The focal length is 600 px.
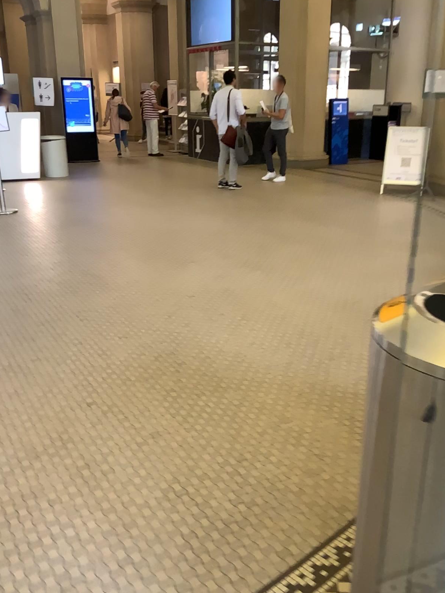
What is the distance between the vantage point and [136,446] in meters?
2.61

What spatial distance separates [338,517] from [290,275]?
298 centimetres

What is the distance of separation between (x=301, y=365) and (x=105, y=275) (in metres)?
2.24

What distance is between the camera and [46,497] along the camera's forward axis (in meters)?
2.29

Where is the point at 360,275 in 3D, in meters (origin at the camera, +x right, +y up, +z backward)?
(1.16, 0.17, -4.96)

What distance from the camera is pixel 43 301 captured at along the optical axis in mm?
4456

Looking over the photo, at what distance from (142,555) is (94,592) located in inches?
7.8

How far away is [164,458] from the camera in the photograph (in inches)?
99.7

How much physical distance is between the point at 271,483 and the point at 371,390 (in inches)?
47.4

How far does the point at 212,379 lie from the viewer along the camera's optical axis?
10.6 ft

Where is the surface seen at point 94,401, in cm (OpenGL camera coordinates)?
(-64, -53, -300)

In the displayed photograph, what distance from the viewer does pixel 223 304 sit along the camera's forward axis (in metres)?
4.38

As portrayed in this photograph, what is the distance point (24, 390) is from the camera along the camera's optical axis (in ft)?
10.3

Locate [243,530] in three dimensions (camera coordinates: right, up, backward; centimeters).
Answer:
(7, -83, -210)

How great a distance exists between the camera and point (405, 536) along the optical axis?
126 cm

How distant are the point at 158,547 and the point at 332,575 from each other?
1.93 ft

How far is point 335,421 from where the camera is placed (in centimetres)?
280
